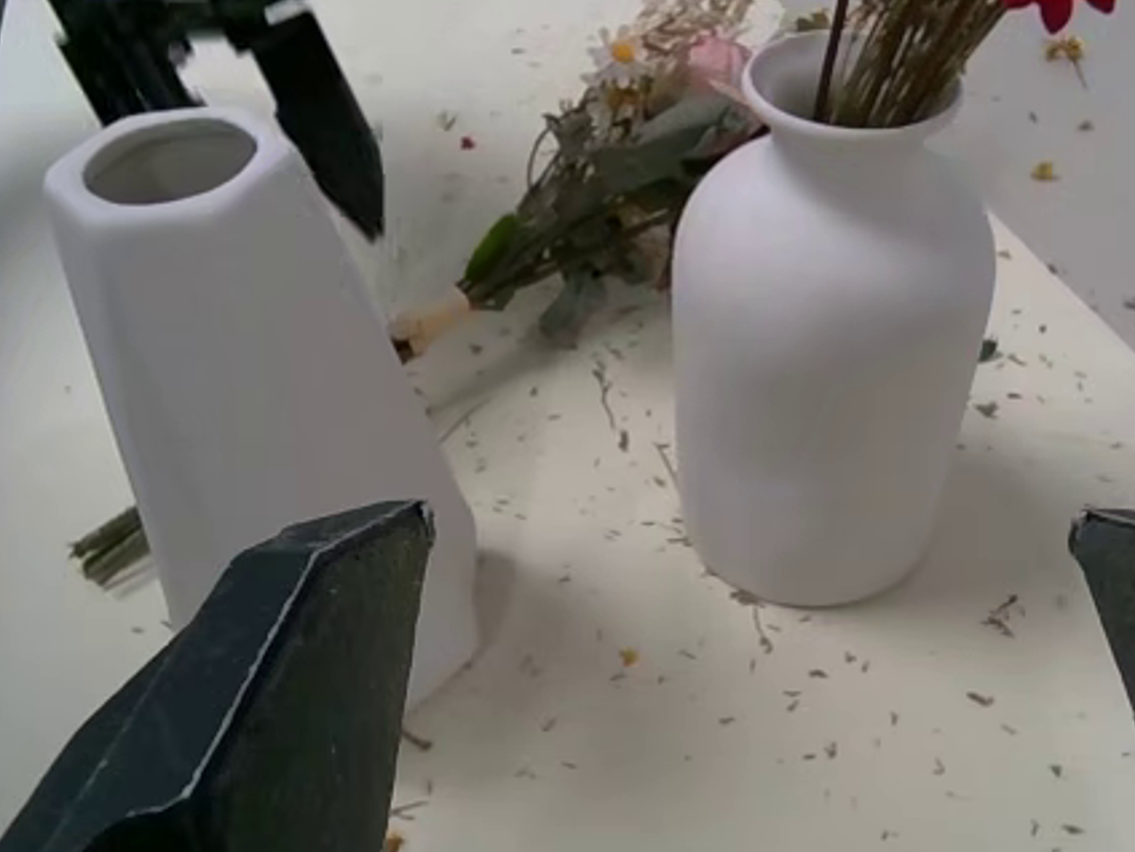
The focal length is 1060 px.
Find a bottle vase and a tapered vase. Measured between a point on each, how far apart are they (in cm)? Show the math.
Bottle vase: pixel (831, 338), depth: about 22.7 cm
Tapered vase: pixel (242, 363), depth: about 19.4 cm
Offset in the image plane: about 11.3 cm
Depth offset = 22.7 - 19.4 = 3.3 cm
Straight-line distance = sqrt(offset in the image plane^2 + depth offset^2) = sqrt(11.3^2 + 3.3^2) = 11.8 cm
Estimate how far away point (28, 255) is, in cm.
40.8
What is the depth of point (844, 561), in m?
0.278
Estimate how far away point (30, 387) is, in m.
0.355
